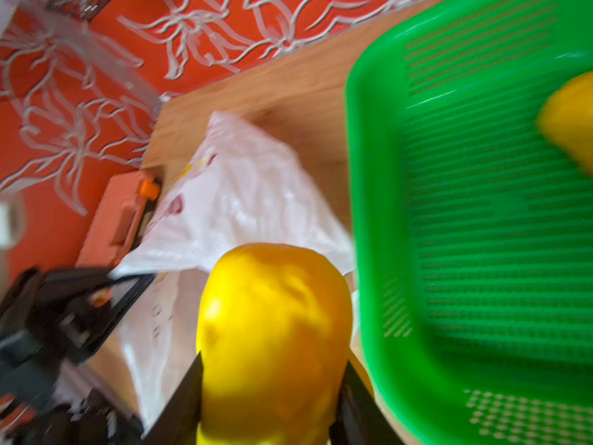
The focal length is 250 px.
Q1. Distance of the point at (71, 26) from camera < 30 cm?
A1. No

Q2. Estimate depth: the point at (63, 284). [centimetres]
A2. The point at (63, 284) sits about 18.3 cm away.

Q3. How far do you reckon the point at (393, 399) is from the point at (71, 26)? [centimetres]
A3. Best guess: 95.4 cm.

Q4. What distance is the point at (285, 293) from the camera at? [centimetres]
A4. Looks like 7.3 cm.

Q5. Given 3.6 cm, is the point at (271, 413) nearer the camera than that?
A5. No

